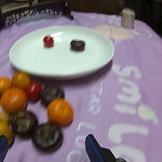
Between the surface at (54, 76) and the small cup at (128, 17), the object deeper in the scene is the small cup at (128, 17).
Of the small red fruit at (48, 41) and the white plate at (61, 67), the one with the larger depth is the small red fruit.
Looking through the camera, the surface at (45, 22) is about 22.7 inches away.
